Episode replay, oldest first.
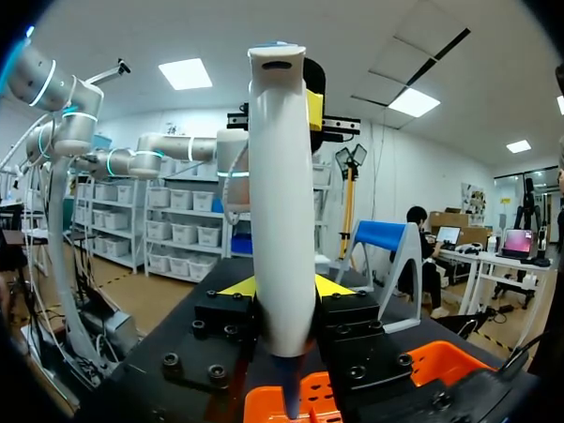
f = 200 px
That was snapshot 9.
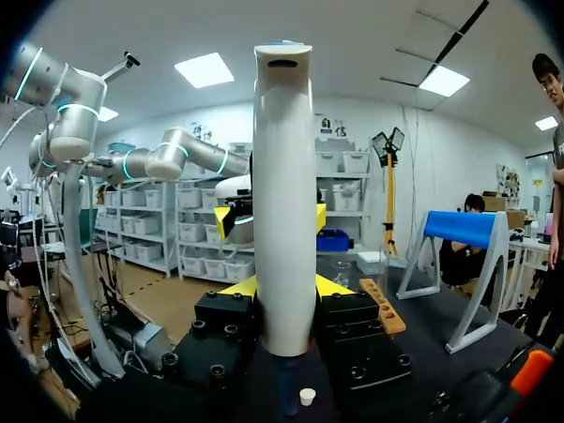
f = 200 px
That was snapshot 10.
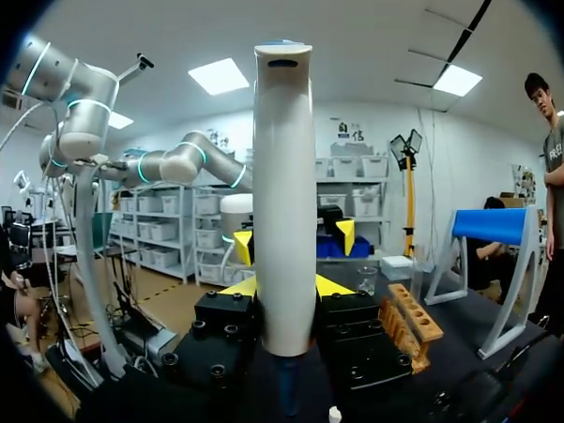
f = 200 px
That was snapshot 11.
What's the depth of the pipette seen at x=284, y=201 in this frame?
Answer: The depth is 0.07 metres.
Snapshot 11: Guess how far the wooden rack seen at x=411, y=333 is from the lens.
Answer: Depth: 0.28 metres.
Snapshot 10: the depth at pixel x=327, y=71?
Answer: It's about 1.92 metres away.
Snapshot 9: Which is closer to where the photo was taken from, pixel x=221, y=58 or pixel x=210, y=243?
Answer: Pixel x=221, y=58, I think.
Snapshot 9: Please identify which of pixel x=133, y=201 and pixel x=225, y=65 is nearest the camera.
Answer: Pixel x=225, y=65 is closer to the camera.
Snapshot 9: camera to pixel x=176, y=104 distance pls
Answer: Looks like 2.60 metres.
